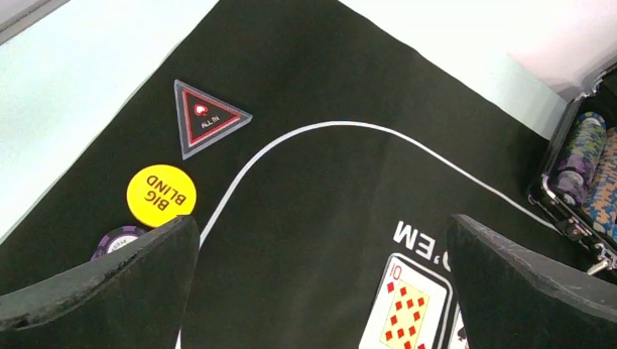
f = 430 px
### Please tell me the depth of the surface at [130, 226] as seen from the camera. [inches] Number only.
12.7

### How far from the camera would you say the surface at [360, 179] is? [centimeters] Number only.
41.1

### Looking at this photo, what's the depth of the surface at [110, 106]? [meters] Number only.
0.355

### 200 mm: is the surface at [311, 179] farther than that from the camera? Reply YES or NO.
YES.

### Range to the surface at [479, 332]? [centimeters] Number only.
11.6

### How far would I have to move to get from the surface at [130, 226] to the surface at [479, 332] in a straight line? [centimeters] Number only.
27.1

